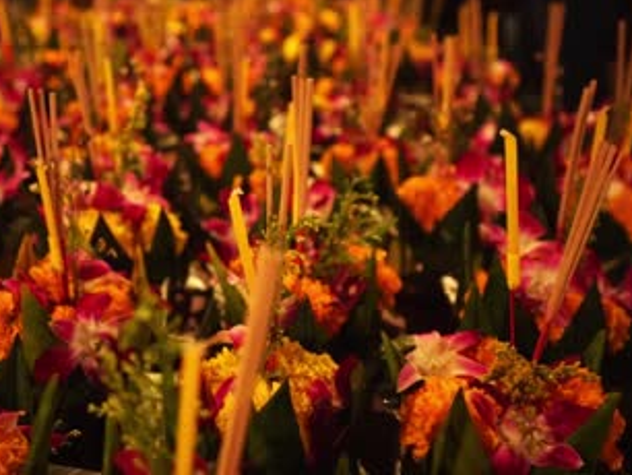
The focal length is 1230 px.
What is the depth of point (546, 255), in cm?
109.7
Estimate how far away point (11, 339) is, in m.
1.008
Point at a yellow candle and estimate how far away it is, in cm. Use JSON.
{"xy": [513, 213], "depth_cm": 93.7}
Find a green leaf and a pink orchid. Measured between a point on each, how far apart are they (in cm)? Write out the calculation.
Green leaf: at (34, 329), depth: about 99.1 cm
Pink orchid: at (440, 358), depth: about 94.8 cm
Difference in the image plane: about 31.9 cm
Depth difference = 99.1 - 94.8 = 4.3 cm
Distance = sqrt(difference in the image plane^2 + depth difference^2) = sqrt(31.9^2 + 4.3^2) = 32.2 cm
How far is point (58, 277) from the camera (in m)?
1.038
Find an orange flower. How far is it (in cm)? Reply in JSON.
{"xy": [426, 414], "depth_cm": 90.4}
